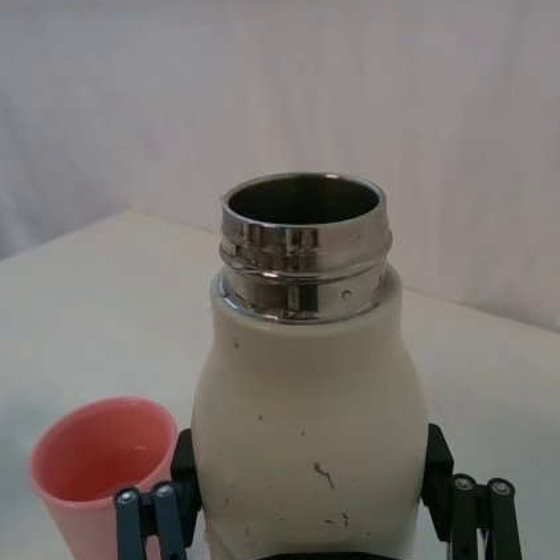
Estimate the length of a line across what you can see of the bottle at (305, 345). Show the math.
Real span ~ 9.9 cm
Opposite edges: (297, 173), (316, 551)
Apparent span = sqrt((316 - 297)**2 + (551 - 173)**2) = 378 px
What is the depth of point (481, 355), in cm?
43.2
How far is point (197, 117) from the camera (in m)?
0.586
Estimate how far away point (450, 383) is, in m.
0.403
